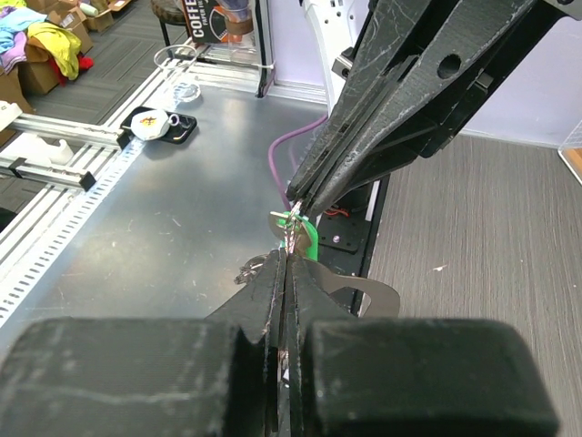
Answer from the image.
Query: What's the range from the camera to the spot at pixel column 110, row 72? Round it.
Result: Approx. 243 cm.
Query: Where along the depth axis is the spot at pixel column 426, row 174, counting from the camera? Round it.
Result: Approx. 64 cm.
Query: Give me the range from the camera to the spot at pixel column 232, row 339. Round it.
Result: Approx. 4 cm.
